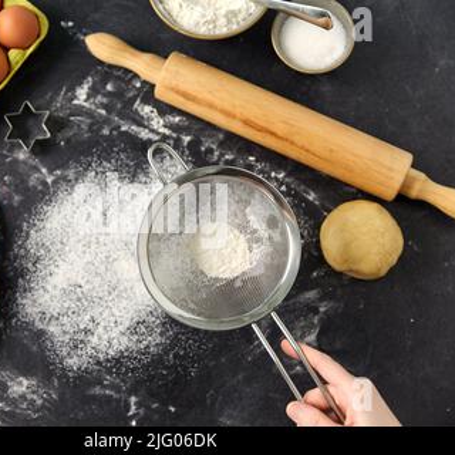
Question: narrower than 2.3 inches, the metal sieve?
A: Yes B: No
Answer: B

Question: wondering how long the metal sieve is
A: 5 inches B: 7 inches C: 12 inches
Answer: C

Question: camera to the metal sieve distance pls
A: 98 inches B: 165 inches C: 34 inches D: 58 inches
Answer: C

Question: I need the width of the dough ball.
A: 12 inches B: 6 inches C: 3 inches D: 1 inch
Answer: C

